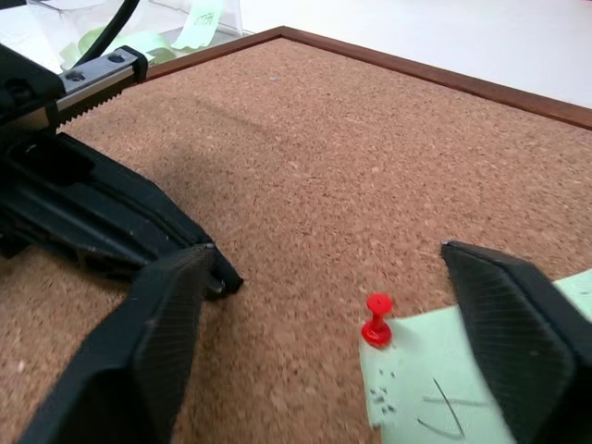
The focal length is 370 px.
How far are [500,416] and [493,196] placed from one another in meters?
0.085

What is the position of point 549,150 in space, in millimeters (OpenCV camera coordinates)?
(116, -32, 161)

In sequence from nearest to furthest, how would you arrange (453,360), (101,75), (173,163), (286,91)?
1. (453,360)
2. (101,75)
3. (173,163)
4. (286,91)

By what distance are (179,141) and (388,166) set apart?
104 mm

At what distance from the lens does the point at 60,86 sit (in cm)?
10.8

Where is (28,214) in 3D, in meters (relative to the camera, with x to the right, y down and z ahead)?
(-0.072, -0.002, 0.099)

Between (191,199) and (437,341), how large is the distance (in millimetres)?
105

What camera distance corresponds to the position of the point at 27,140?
0.349 feet

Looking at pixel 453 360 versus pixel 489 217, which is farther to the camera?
pixel 489 217

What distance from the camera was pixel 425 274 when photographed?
115 mm

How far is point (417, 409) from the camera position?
0.085 m

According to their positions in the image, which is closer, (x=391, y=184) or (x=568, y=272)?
(x=568, y=272)

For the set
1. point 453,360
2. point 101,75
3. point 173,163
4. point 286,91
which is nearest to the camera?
point 453,360

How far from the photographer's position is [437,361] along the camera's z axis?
93 mm

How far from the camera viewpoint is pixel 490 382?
0.086 meters

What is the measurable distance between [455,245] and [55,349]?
0.116 m

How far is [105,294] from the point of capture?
0.381 feet

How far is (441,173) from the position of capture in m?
0.153

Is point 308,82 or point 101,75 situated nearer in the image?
point 101,75

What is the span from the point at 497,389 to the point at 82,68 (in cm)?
15.8

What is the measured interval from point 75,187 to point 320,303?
0.257 ft

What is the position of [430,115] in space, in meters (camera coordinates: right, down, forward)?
(0.074, -0.056, 0.191)

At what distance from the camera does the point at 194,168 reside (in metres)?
0.165
